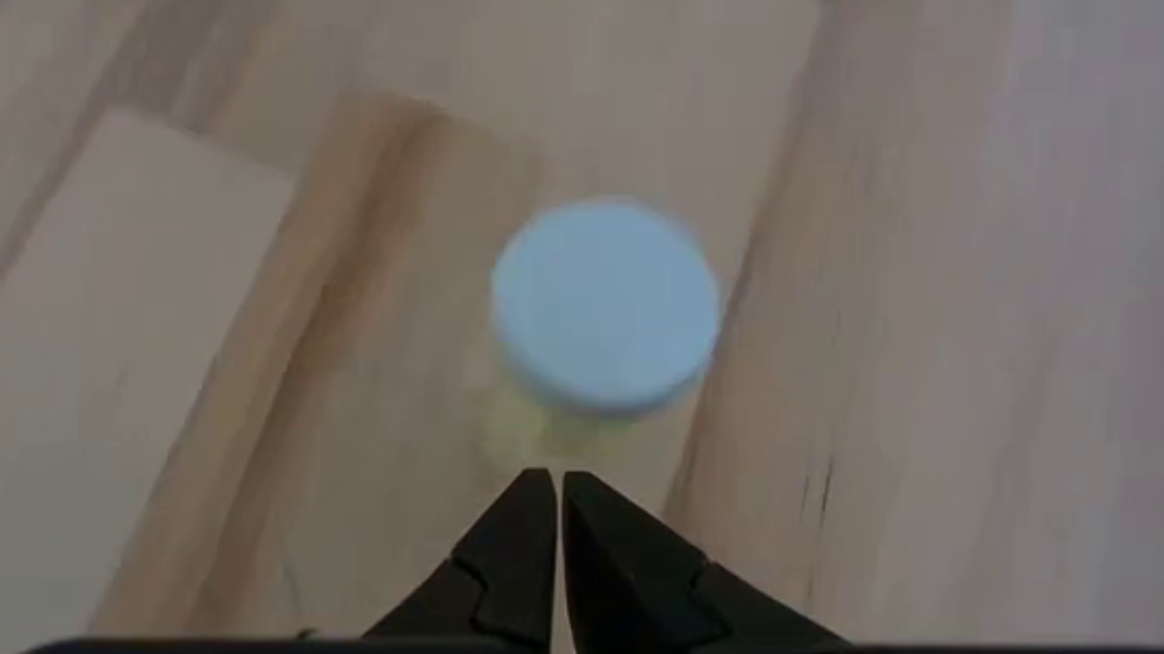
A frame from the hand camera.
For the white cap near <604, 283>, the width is 0.028 meters.
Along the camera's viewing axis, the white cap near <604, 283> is 0.085 meters out.
